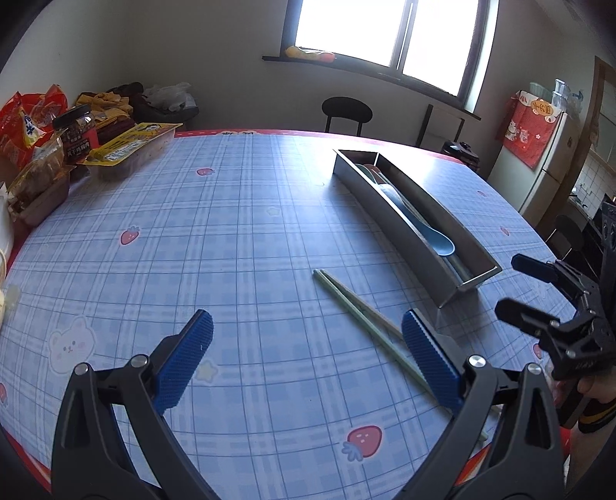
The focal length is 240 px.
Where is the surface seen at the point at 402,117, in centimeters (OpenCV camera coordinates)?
(58.8, -80.5, 123.4)

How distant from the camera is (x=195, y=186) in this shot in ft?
0.968

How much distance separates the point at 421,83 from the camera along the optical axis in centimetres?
118.7

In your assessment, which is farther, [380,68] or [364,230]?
[380,68]

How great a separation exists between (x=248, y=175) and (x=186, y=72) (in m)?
1.028

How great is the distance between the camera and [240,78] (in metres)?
0.919

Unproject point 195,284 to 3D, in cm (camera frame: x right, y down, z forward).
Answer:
(-9.7, 3.3, 18.7)

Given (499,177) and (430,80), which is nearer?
(430,80)

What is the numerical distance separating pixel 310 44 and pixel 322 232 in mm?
1297

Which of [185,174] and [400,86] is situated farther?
[400,86]

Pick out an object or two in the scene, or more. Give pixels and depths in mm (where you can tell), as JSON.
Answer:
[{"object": "dark jar", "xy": [75, 127]}, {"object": "black chair", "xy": [347, 112], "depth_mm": 999}, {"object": "fridge", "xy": [547, 165]}, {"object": "long metal tray", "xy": [385, 221], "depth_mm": 272}]

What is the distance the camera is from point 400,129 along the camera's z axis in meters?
1.292

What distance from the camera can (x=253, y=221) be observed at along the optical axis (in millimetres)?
258

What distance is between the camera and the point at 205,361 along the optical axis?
142mm

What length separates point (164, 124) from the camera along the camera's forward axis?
378 millimetres

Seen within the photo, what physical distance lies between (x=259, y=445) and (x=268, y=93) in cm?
128.6

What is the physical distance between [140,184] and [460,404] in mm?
410

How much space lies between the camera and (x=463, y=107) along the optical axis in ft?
4.252
